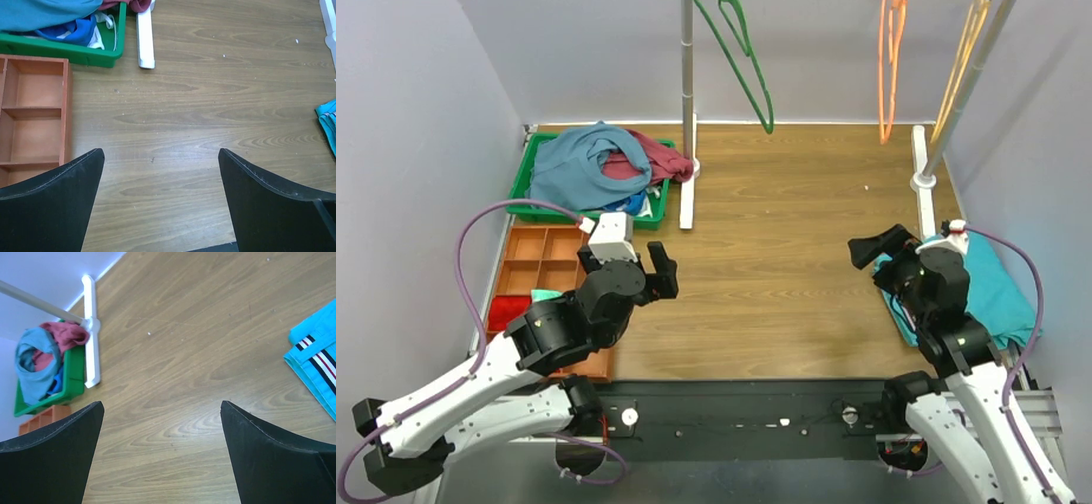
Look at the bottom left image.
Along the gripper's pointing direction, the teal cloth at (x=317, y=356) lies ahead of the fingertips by 8.3 cm.
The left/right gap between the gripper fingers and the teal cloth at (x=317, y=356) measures 17.2 cm to the right.
